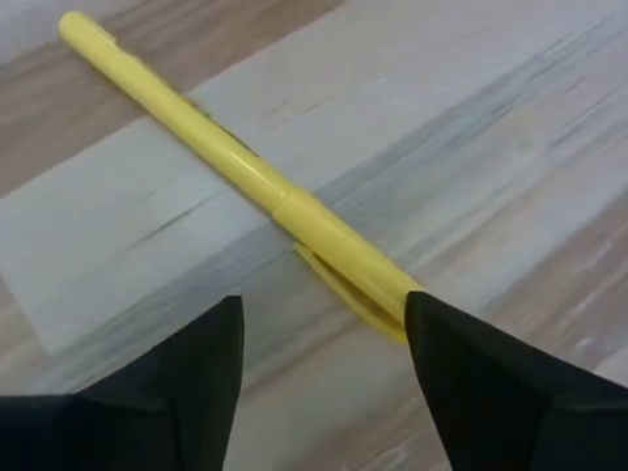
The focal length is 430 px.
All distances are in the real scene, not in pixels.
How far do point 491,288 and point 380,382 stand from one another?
44 mm

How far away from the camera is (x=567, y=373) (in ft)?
0.22

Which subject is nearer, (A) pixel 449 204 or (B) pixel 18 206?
(B) pixel 18 206

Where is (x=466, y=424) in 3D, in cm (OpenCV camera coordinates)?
(2.8, 3.5, 8.0)

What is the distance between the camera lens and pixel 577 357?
134mm

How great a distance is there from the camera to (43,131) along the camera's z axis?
0.11 meters

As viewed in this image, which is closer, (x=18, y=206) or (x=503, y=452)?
(x=503, y=452)

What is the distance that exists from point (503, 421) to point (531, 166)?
0.306 ft

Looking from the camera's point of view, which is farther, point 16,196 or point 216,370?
point 16,196

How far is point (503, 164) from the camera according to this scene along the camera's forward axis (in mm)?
136

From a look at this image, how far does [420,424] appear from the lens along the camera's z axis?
4.87 inches

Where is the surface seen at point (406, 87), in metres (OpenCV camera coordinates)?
(0.028, -0.046, 0.133)

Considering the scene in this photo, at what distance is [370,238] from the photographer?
0.13 meters

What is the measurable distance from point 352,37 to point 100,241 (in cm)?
9.6

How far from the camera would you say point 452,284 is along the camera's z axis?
129mm

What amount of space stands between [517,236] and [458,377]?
0.07m

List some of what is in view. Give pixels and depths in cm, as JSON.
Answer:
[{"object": "yellow pen", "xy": [232, 157], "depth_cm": 11.9}]

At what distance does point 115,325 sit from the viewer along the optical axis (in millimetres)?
112
